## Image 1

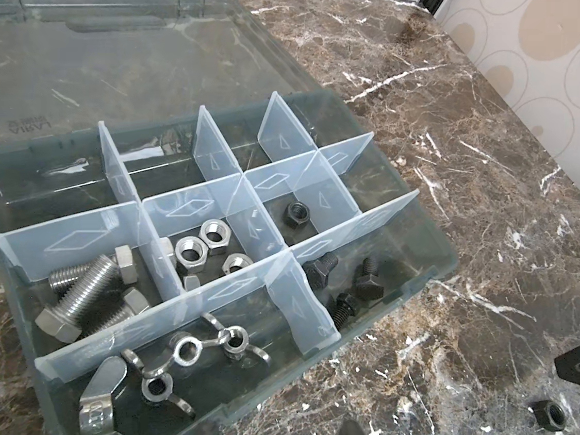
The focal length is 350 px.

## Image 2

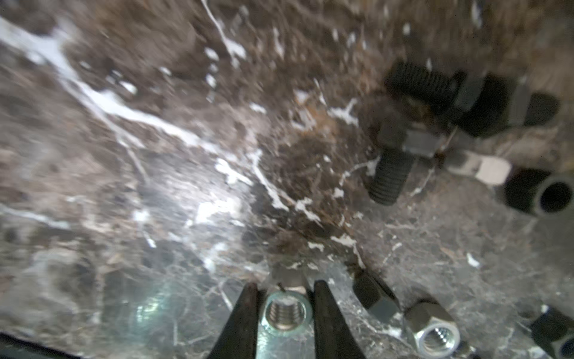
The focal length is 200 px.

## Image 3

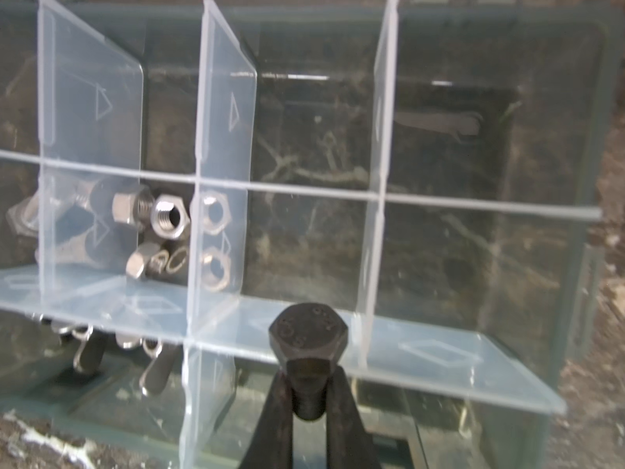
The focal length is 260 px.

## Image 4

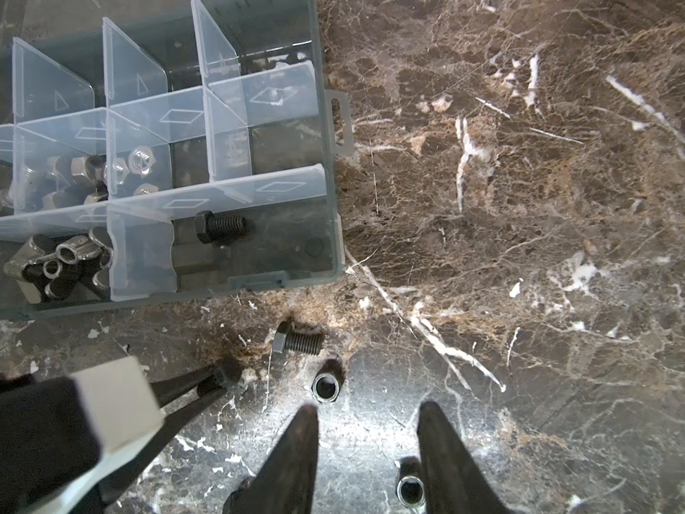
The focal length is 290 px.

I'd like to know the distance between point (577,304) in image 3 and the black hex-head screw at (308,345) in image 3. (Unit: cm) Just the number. 10.5
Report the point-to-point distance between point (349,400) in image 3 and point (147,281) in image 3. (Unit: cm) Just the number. 15.0
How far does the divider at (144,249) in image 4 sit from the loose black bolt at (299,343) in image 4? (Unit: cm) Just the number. 13.1
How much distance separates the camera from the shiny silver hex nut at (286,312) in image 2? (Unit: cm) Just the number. 9.1
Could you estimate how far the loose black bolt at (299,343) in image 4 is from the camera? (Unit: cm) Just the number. 22.1
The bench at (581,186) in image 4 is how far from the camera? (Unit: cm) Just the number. 19.9
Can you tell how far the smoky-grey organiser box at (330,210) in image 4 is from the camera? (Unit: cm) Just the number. 18.6
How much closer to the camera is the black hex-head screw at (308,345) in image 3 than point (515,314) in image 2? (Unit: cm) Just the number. 4.3
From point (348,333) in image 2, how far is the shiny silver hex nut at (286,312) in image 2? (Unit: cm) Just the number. 3.4
